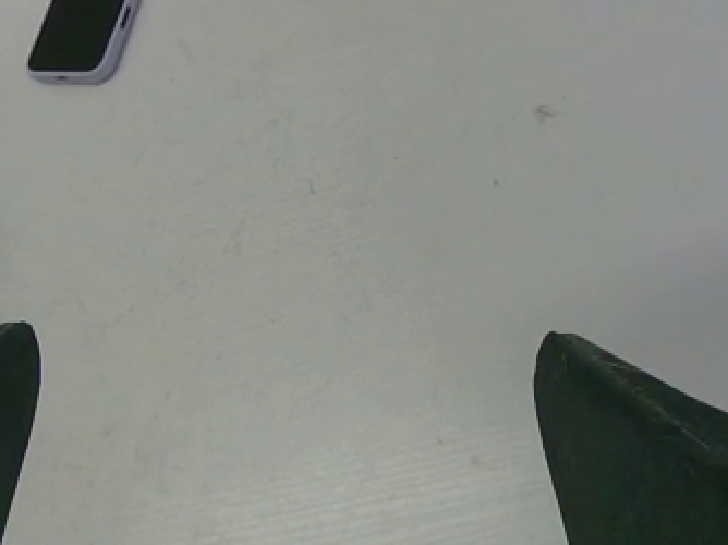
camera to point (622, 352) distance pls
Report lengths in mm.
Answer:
447
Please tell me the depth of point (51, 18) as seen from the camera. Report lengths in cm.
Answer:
62.0
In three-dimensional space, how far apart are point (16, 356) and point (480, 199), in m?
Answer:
0.385
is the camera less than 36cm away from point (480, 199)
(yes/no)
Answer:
no
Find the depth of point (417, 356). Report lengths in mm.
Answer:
473
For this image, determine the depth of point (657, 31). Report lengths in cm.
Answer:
50.2
